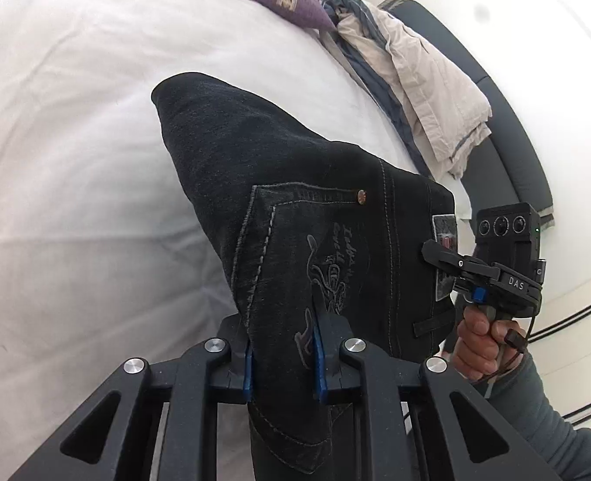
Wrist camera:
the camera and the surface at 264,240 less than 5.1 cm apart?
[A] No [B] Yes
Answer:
[A]
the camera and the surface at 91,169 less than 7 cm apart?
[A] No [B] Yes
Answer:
[A]
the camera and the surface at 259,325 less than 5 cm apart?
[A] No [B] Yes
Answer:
[A]
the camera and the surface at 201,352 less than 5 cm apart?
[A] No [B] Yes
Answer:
[A]
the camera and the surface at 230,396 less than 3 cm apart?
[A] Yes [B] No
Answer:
[B]
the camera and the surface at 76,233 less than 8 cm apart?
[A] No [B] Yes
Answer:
[A]
